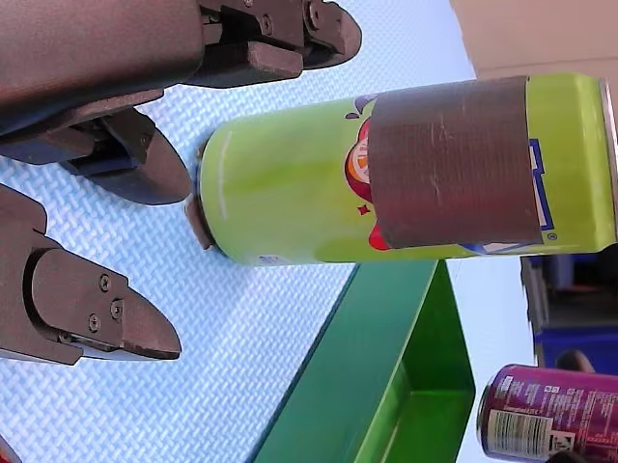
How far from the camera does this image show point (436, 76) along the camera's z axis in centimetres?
47.0

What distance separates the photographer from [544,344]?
2.686 m

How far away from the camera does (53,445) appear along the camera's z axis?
6.54 inches

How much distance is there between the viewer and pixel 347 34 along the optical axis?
162mm

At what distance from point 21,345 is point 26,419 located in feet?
0.225

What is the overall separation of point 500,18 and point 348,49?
2191 mm

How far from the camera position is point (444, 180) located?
17.1 cm

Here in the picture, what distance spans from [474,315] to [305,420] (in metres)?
0.326

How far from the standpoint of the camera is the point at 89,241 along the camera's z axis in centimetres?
18.1

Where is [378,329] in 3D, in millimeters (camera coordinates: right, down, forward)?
(49, 28, 275)

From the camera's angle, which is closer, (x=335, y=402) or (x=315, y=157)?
(x=315, y=157)

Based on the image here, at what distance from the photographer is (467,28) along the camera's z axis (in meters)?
2.107

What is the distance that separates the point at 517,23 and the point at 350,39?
218.4cm

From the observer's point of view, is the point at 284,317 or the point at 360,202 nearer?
the point at 360,202

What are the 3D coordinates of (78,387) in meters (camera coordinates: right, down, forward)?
(-0.053, 0.035, 0.175)

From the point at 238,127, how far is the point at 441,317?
0.560 feet

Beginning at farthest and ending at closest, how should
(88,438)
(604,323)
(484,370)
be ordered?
(604,323)
(484,370)
(88,438)

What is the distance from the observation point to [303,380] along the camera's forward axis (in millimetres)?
267

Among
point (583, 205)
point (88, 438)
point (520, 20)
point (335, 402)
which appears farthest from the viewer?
point (520, 20)

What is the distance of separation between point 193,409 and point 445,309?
0.164 metres

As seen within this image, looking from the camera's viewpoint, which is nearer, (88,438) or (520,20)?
(88,438)

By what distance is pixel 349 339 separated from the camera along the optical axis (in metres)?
0.278

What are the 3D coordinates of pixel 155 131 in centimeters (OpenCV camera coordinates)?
(-3.0, -3.6, 17.3)
